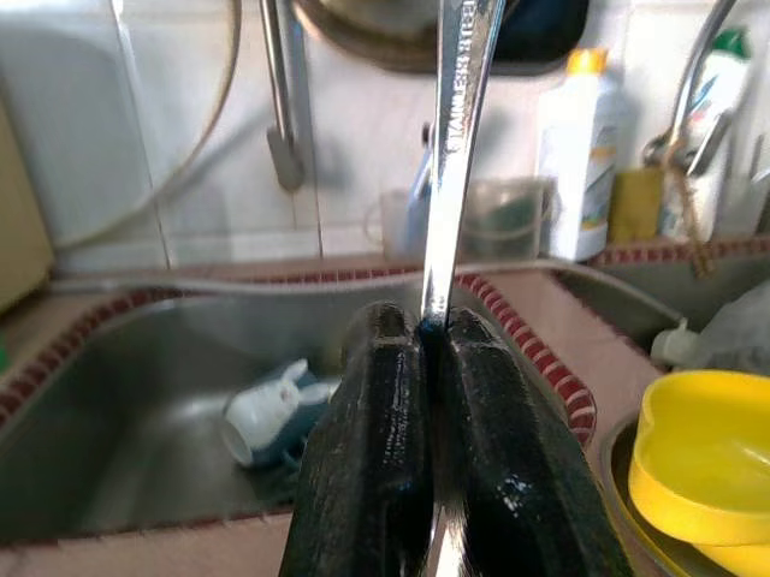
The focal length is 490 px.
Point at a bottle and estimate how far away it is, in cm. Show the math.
Position in the image: (579, 113)
Edge pixels: (577, 260), (582, 50)
Size in the image = sqrt((582 - 577)^2 + (260 - 50)^2) = 210 px
Actual size: about 22.3 cm
Depth = focal length * actual size / size in the image = 490 * 22.3 / 210 = 52.0 cm
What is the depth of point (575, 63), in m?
0.511
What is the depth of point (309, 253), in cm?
60.9
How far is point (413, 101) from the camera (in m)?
0.559
